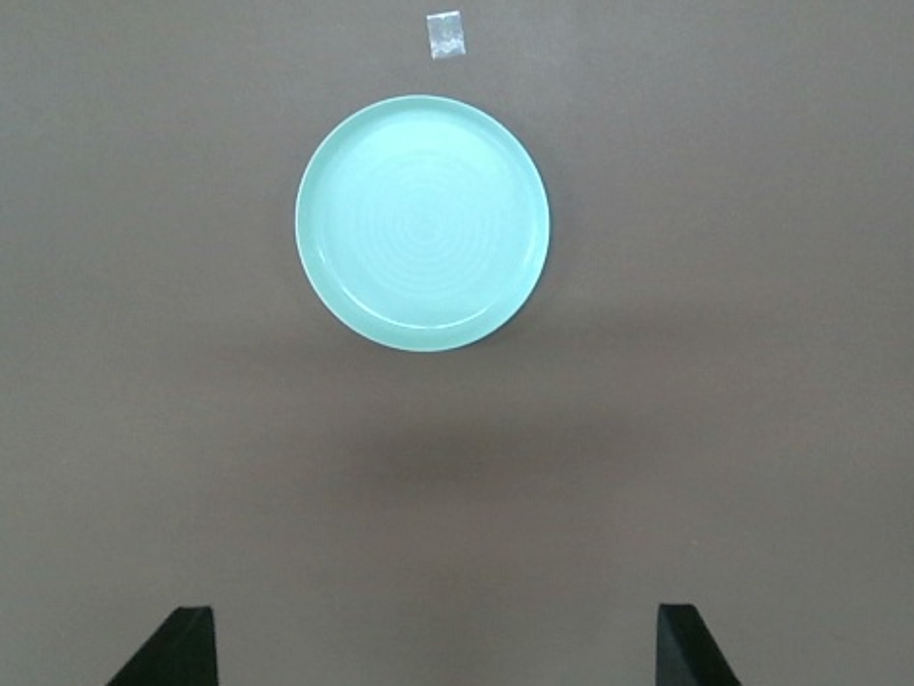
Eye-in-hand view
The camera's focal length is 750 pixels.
More than 37 centimeters wide: is that true of the pale mint-green round plate?
=> No.
Guess how far the pale mint-green round plate is from the lens. Answer in centimeters.
=> It's roughly 55.7 centimeters from the lens.
Tell me the distance between the pale mint-green round plate at pixel (x=422, y=211) and the small pale scrap at pixel (x=447, y=37). Answer in centimeters.
=> That's roughly 12.3 centimeters.
Looking at this photo, what's the depth of the small pale scrap at pixel (x=447, y=37) in centimeters?
=> Approximately 52.7 centimeters.
